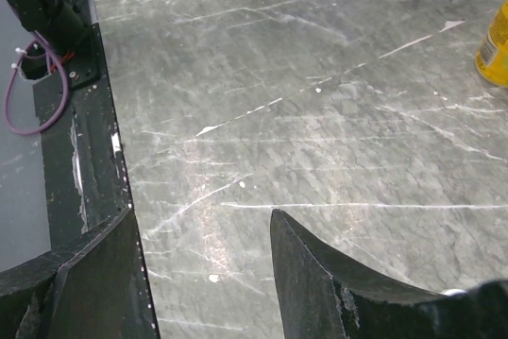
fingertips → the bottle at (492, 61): 0.367 metres
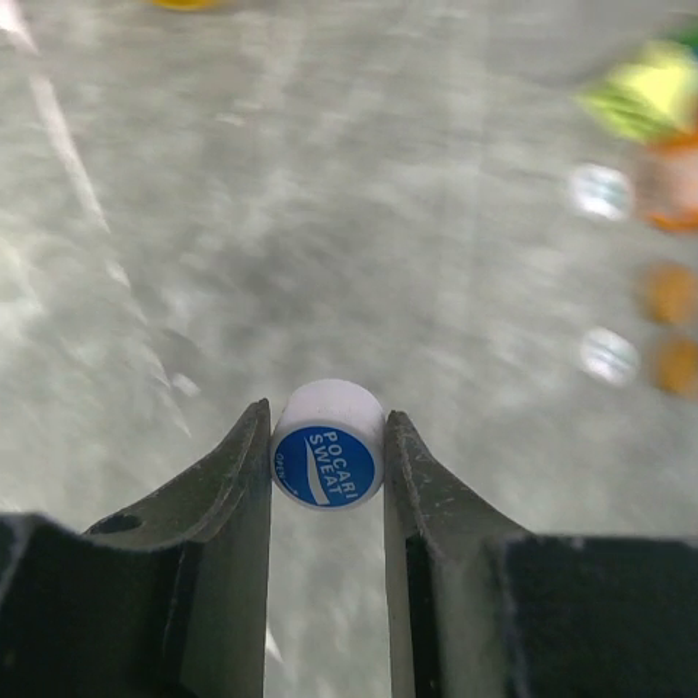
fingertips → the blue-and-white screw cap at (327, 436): 0.018 metres
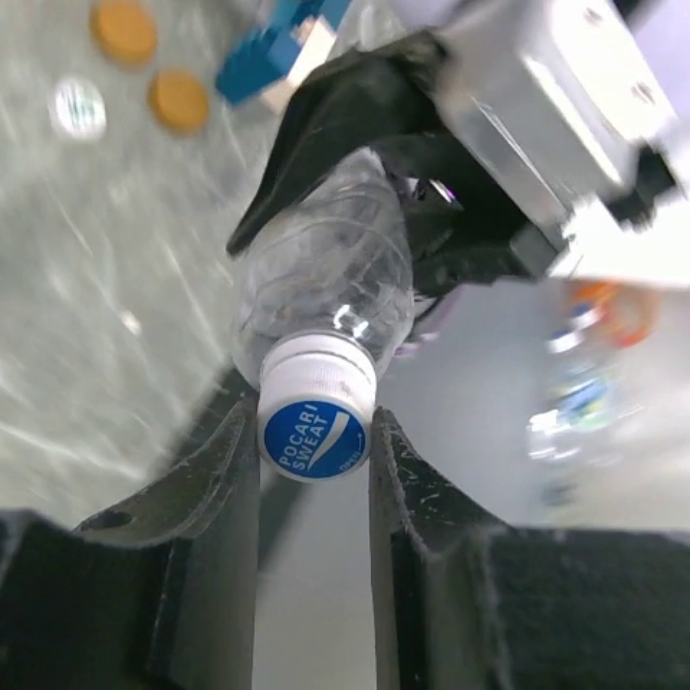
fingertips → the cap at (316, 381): 0.022 metres
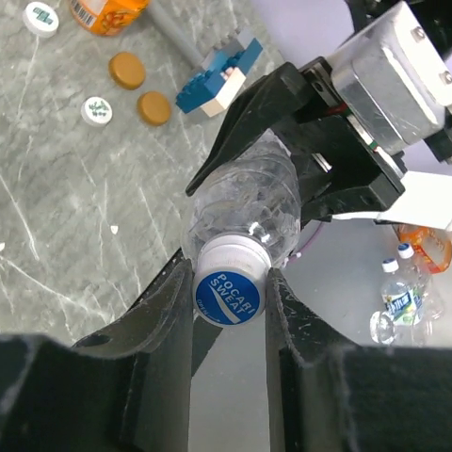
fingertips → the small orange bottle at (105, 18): 0.360 metres
